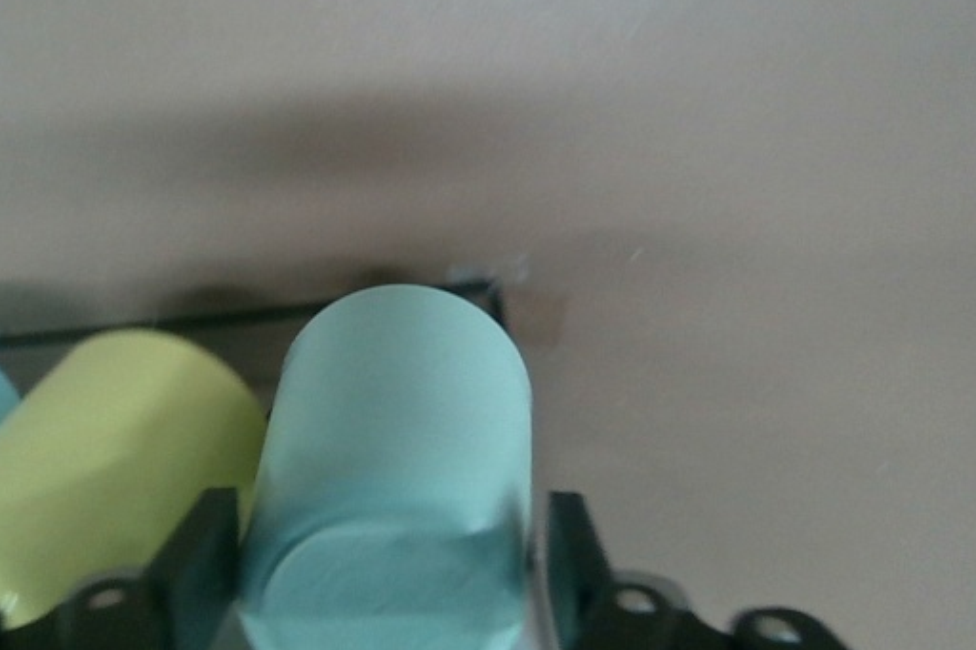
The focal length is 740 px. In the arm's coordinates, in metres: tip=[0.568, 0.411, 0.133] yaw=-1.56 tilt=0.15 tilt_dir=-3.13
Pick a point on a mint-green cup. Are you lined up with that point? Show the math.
Mint-green cup: pixel (386, 563)
Going straight down, the gripper lands at: (398, 524)
Error right in the picture: about 0.000 m
Error up in the picture: about 0.009 m, ignoring height (the point only appears below the landing spot because of the viewpoint)
Picture right, in the arm's axes = (cos(yaw), sin(yaw)) = (cos(-1.56), sin(-1.56)) = (0.011, -1.000)
Picture up, in the arm's axes = (-sin(yaw), cos(yaw)) = (1.000, 0.011)
Move = error right * picture right + error up * picture up = 0.000 * (0.011, -1.000) + 0.009 * (1.000, 0.011) = (0.009, 0.000) m
Goal = tip + move = (0.568, 0.411) + (0.009, 0.000) = (0.577, 0.411) m
Length of the move = sqrt(0.009^2 + 0.000^2) = 0.009 m
Lined up (within 0.02 m)? 0.009 < 0.02, so yes
